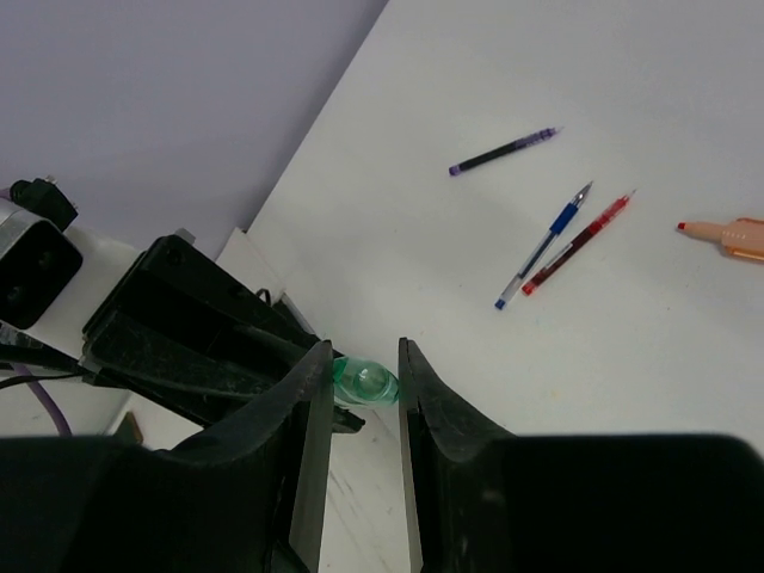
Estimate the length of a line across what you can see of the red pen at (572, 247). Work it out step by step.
True size ≈ 12.3 cm
Endpoints: (524, 291), (636, 190)
Size in pixels = sqrt((636 - 524)^2 + (291 - 190)^2) = 151 px
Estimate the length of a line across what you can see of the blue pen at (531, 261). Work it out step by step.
True size ≈ 13.7 cm
Endpoints: (497, 307), (592, 181)
Size in pixels = sqrt((592 - 497)^2 + (307 - 181)^2) = 158 px
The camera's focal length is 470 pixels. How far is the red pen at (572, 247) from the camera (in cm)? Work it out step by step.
Depth = focal length * true size / size in pixels = 470 * 12.3 / 151 = 38.3 cm
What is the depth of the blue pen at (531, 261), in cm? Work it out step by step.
Depth = focal length * true size / size in pixels = 470 * 13.7 / 158 = 40.8 cm
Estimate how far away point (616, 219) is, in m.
0.39
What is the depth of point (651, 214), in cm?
37.5
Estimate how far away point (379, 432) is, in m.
0.49
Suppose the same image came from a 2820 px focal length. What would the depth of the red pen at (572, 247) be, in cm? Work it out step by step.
Depth = focal length * true size / size in pixels = 2820 * 12.3 / 151 = 229.7 cm
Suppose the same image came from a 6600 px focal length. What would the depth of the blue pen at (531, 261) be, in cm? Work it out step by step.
Depth = focal length * true size / size in pixels = 6600 * 13.7 / 158 = 572.3 cm
